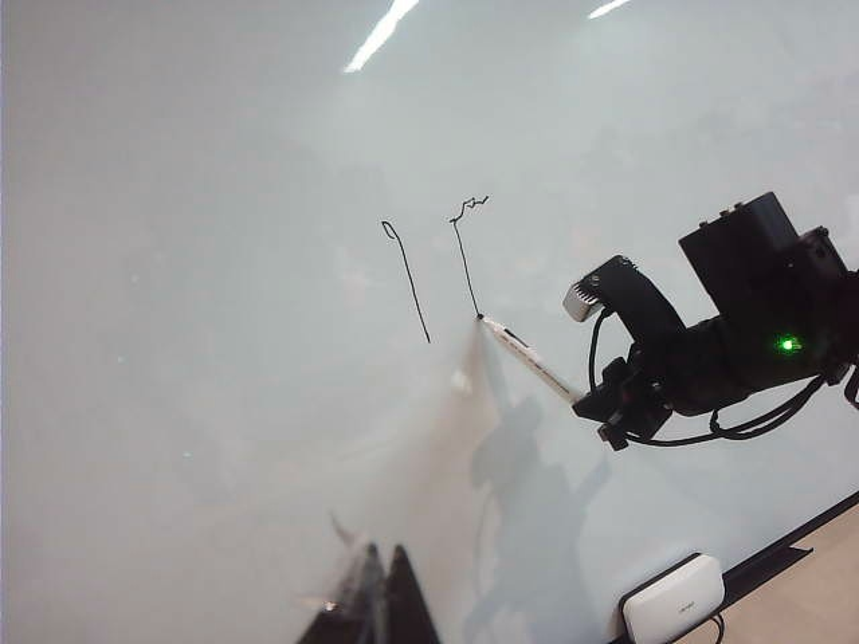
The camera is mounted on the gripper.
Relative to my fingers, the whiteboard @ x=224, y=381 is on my left.
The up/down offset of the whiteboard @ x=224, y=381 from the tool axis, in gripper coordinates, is 20.2 cm down.
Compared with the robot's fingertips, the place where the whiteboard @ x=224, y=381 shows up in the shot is higher.
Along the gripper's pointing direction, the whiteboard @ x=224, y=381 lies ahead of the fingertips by 34.4 cm.
